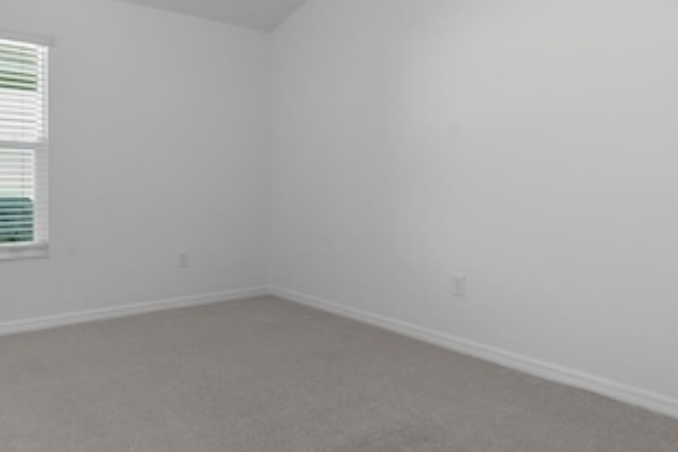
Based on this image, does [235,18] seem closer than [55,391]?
No

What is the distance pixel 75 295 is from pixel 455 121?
2.90 m

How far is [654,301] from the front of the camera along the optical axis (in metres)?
2.79

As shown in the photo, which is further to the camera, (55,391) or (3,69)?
(3,69)

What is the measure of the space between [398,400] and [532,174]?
1441 mm

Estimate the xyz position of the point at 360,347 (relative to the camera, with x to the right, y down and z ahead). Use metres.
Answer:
(0.10, 0.76, 3.52)

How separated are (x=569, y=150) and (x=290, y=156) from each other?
2.36 m

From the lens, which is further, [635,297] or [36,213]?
[36,213]

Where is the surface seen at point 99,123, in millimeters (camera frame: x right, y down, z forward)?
(-1816, -768, 3796)

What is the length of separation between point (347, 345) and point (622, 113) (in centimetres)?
201

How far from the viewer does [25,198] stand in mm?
3501

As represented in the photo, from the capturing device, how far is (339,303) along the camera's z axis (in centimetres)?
436

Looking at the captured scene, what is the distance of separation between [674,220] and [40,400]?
308 cm

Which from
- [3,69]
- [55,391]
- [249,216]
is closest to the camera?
[55,391]

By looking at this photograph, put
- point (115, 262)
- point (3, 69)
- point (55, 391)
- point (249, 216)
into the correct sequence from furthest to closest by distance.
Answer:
point (249, 216)
point (115, 262)
point (3, 69)
point (55, 391)

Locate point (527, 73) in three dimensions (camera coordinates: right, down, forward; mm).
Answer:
(1016, -864, 3146)

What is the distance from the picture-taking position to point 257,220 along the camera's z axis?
485 cm

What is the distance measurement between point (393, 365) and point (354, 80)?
2115 mm

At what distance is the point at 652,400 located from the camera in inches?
110

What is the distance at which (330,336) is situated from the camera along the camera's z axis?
146 inches

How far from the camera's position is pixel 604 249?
115 inches

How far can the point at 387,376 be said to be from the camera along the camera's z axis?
3059 millimetres

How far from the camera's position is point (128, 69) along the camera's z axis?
12.9ft
